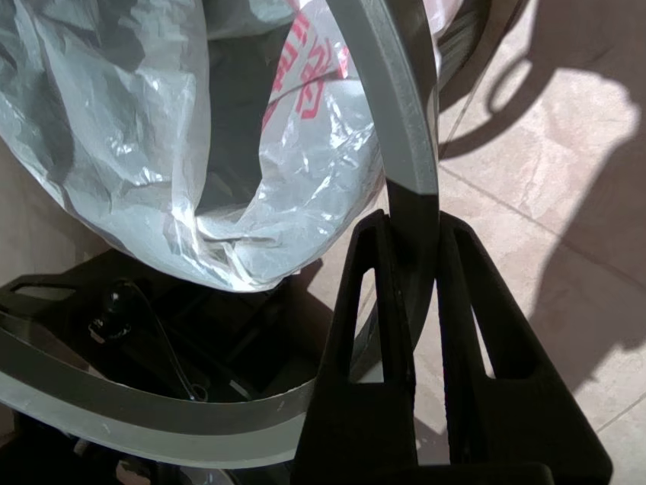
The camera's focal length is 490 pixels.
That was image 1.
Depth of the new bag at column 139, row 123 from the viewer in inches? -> 10.6
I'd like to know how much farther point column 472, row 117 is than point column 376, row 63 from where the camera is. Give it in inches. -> 13.0
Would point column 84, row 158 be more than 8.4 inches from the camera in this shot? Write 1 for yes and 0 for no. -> 1
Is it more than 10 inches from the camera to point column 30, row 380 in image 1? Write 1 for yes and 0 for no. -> 0
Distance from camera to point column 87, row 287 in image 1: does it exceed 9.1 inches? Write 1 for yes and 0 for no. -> 1
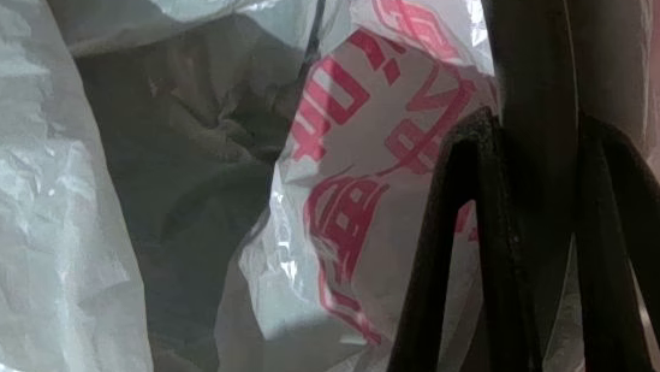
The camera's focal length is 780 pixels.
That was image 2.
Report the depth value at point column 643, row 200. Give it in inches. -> 4.0
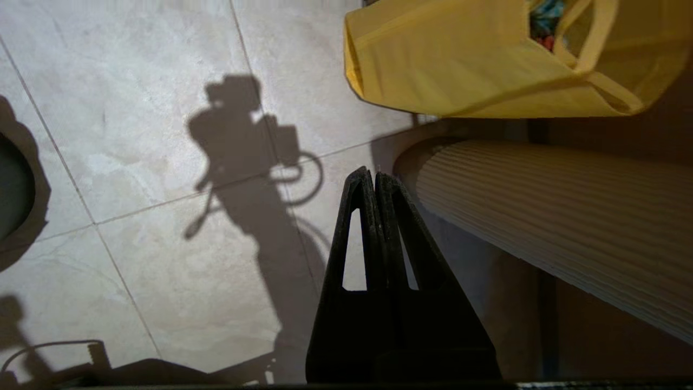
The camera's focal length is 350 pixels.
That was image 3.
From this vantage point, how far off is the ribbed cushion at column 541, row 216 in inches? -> 15.3
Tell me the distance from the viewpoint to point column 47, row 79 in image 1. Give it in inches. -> 10.8
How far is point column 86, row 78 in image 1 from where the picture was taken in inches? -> 10.6
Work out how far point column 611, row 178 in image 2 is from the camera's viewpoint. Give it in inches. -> 4.2
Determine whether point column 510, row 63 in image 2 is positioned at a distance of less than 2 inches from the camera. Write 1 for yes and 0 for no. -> 0
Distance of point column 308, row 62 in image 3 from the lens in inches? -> 23.0
